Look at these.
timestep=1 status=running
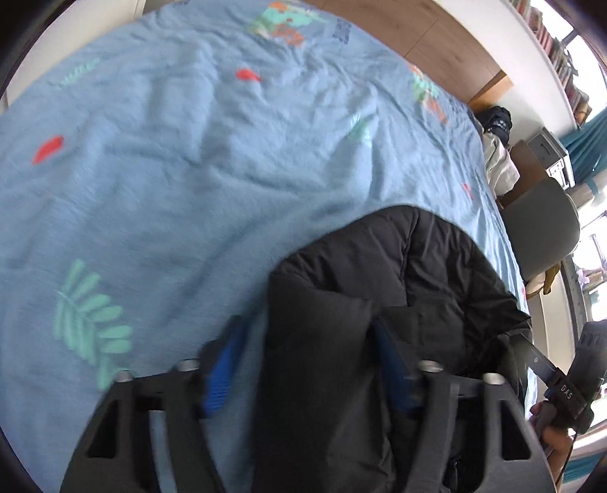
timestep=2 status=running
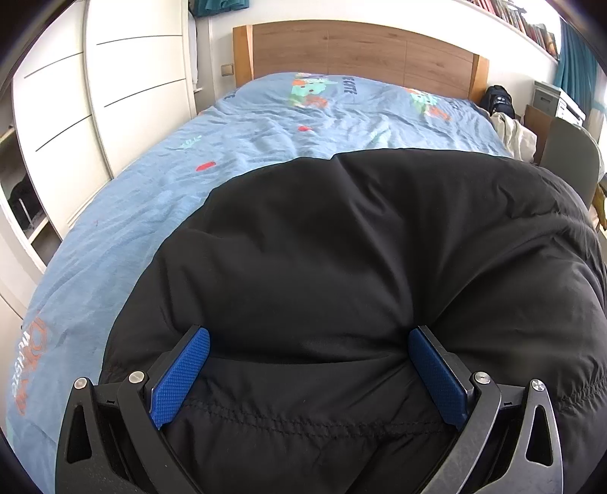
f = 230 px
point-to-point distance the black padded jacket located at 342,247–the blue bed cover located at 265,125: 60.6 centimeters
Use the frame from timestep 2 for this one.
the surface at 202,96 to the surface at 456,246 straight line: 175.0 centimeters
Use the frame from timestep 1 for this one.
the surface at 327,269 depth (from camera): 13.1 centimeters
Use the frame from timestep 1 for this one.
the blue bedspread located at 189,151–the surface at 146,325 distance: 14.8 centimeters
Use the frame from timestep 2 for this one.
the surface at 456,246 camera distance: 11.2 centimeters
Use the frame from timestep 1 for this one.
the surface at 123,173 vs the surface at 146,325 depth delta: 2.6 centimeters
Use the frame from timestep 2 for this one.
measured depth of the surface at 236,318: 10.8 centimeters
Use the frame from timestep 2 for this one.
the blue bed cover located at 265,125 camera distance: 57.7 centimeters
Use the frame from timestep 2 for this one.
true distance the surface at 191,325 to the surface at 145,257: 20.6 centimeters
